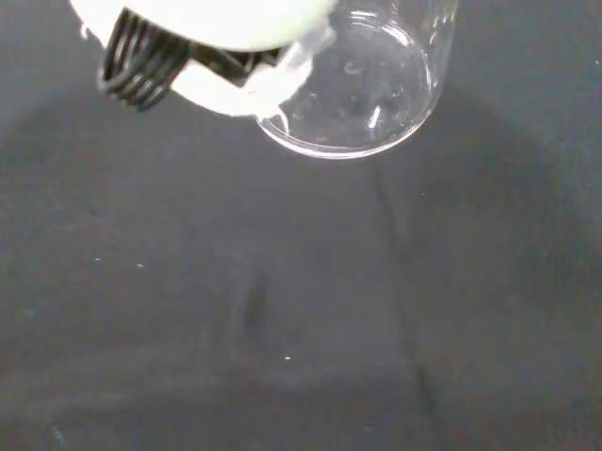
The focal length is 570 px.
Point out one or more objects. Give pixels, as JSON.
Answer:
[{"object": "beaker", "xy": [366, 85]}]

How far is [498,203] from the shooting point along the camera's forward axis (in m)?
0.33

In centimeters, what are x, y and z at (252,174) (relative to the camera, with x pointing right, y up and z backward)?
(-3.1, 3.2, -34.6)

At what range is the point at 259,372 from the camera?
0.28 metres

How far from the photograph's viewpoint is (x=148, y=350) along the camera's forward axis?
28.8 centimetres

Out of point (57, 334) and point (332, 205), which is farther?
point (332, 205)

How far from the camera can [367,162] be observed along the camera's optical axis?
1.149 feet

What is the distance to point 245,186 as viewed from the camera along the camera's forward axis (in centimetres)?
34.2

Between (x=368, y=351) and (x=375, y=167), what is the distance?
11.7 centimetres

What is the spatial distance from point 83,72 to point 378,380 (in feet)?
0.93

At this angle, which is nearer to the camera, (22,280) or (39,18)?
(22,280)

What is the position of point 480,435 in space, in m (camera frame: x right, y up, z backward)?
(0.080, -0.096, -0.264)

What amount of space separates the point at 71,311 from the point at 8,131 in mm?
140

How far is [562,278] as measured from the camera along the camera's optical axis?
0.31m

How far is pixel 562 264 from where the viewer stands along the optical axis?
313mm

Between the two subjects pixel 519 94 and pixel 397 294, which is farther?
pixel 519 94

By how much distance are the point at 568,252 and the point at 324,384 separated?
15.3 cm

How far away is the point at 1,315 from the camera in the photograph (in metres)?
0.30
